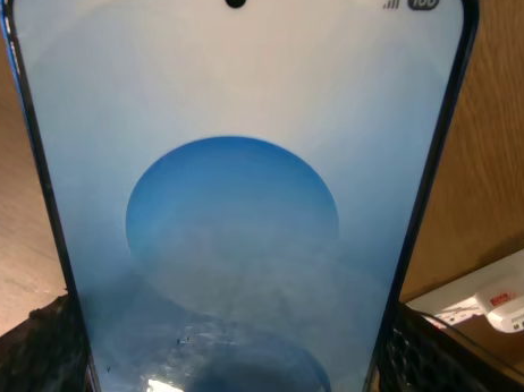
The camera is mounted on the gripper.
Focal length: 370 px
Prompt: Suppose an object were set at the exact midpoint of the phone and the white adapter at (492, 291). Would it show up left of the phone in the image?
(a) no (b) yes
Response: a

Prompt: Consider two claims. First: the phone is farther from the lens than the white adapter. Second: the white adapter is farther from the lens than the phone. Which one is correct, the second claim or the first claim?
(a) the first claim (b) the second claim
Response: b

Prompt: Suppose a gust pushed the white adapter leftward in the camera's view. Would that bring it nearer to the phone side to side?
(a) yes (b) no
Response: a

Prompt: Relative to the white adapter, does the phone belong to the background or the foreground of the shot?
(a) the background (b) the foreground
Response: b

